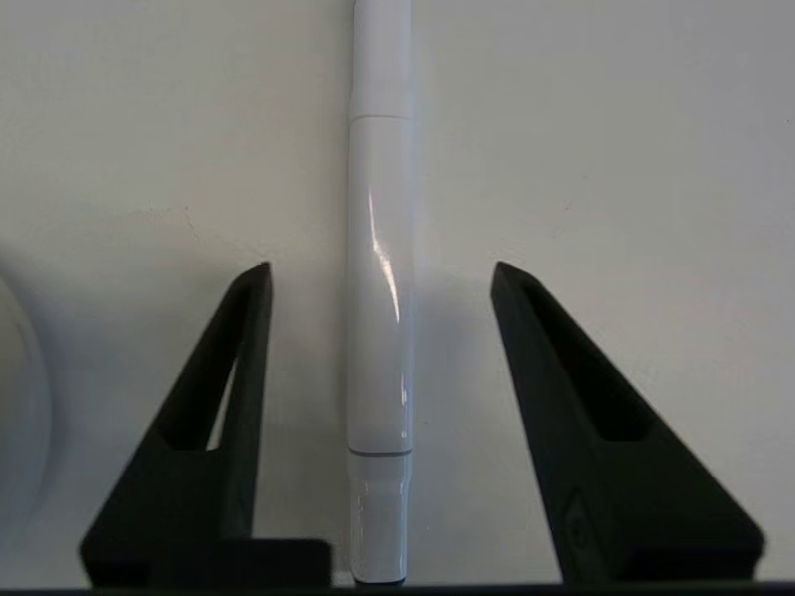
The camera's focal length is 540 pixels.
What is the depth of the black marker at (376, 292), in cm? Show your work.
Actual size ~ 1.8 cm
Edge pixels: (347, 292), (415, 293)
Apparent size = sqrt((415 - 347)**2 + (293 - 292)**2) = 68 px
Distance = focal length * actual size / apparent size = 540 * 1.8 / 68 = 14.3 cm
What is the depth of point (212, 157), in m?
0.14
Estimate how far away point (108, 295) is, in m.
0.14
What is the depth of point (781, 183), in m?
0.16
